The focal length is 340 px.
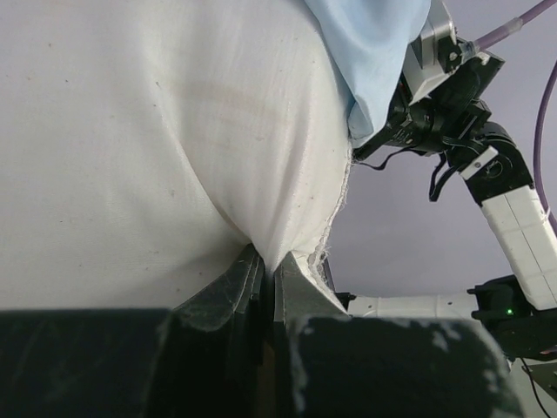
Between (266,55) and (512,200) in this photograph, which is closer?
(266,55)

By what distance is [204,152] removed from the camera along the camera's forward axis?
0.137m

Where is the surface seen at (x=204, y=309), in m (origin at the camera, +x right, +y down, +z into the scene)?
(-0.018, 0.022, 0.078)

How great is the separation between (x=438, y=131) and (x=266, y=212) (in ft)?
0.922

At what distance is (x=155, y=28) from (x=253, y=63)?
0.042m

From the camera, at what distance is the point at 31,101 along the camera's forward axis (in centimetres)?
12.8

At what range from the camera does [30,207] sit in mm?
129

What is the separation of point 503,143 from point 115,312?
396 mm

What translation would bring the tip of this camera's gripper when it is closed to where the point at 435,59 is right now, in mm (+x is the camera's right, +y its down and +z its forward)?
(123, -134, 111)

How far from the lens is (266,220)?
13.0cm

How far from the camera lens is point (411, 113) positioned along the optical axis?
312 millimetres

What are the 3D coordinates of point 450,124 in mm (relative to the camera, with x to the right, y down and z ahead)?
(172, -90, 345)

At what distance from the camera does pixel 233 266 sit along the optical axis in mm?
112

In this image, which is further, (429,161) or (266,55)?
(429,161)

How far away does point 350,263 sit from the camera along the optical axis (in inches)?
34.90

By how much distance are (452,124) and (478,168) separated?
0.169 ft

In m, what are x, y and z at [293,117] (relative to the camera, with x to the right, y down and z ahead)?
(0.005, -0.038, 0.136)

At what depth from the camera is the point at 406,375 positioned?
1.20 inches

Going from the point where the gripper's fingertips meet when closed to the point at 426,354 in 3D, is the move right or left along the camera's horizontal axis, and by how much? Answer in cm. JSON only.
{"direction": "right", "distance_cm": 1.8}

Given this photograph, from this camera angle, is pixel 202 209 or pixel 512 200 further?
pixel 512 200

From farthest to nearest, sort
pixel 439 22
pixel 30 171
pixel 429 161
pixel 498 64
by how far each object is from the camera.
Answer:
pixel 429 161 > pixel 498 64 > pixel 439 22 > pixel 30 171

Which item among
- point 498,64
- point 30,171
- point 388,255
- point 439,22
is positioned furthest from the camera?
point 388,255

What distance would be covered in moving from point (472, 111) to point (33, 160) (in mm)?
362

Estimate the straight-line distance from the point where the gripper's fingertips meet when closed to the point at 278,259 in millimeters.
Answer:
32

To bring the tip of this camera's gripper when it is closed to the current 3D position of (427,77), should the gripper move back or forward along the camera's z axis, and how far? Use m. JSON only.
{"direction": "forward", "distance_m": 0.120}

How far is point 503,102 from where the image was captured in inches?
23.54

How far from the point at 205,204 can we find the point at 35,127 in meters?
0.070
